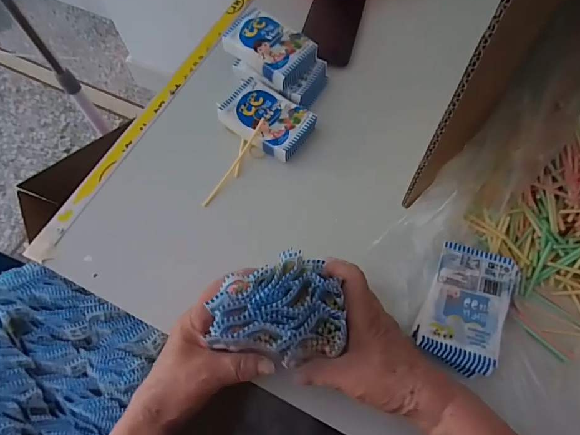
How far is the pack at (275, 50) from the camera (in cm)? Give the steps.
Edge pixels: (236, 19), (307, 72)
Real span ≈ 11.3 cm
Span in pixels = √((307 - 236)² + (72 - 19)²) = 89 px
Focal length ≈ 380 px
Distance from the camera = focal length · real span / span in pixels = 380 · 11.3 / 89 = 48.2 cm
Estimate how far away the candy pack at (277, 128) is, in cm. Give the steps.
Edge pixels: (229, 96), (303, 143)
Real span ≈ 10.9 cm
Span in pixels = √((303 - 229)² + (143 - 96)²) = 88 px
Distance from the camera = focal length · real span / span in pixels = 380 · 10.9 / 88 = 47.1 cm
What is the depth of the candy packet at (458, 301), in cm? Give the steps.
Edge pixels: (482, 250), (448, 366)
Real span ≈ 11.6 cm
Span in pixels = √((482 - 448)² + (366 - 250)²) = 121 px
Distance from the camera = focal length · real span / span in pixels = 380 · 11.6 / 121 = 36.4 cm
